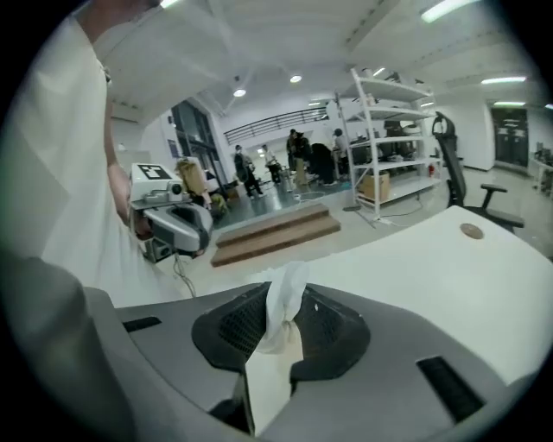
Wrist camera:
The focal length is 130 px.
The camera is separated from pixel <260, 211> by 2.40 m.
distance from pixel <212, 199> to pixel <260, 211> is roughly 1.36 m
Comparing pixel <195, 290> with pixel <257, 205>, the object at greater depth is pixel <257, 205>.
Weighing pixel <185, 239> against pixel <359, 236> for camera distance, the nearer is pixel <185, 239>.
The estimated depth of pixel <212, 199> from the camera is 2.86 m.
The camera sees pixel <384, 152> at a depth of 2.07 m.
